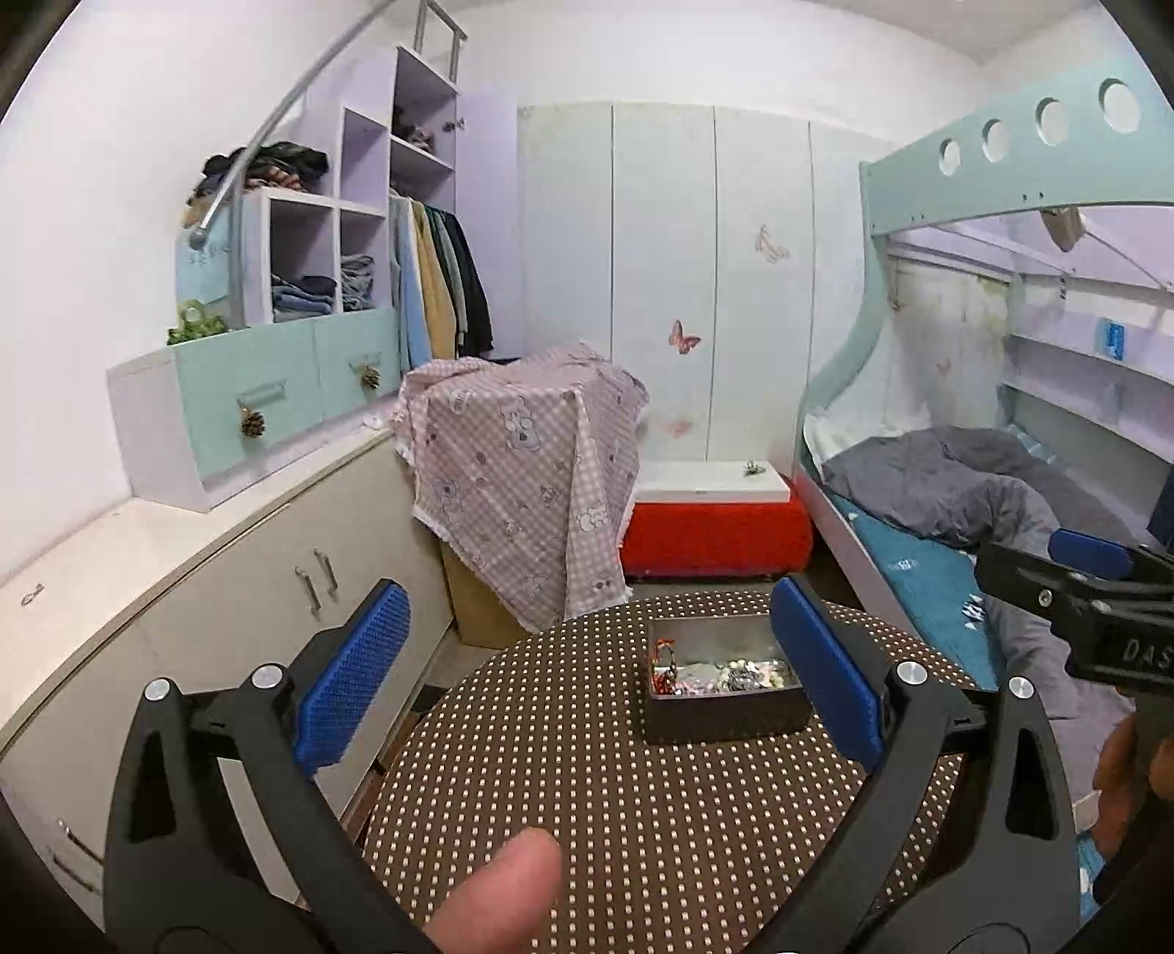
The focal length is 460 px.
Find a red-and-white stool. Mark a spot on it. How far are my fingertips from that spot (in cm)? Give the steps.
Where the fingertips would meet: at (587, 572), depth ≈ 13.1 cm
Red-and-white stool: at (703, 518), depth ≈ 149.6 cm
Ahead = object depth - fingertip depth = 149.6 - 13.1 = 136.5 cm
Right of the fingertips ≈ 38.8 cm
Down from the fingertips ≈ 18.3 cm
Distance = √(ahead² + right² + down²) = √(136.5² + 38.8² + 18.3²) = 143.1 cm
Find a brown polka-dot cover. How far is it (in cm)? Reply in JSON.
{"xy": [569, 753], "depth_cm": 30.9}
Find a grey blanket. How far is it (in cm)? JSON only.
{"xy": [960, 488], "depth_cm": 97.9}
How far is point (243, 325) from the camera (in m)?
0.666
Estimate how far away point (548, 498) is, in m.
1.090
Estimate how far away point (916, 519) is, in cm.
104.0
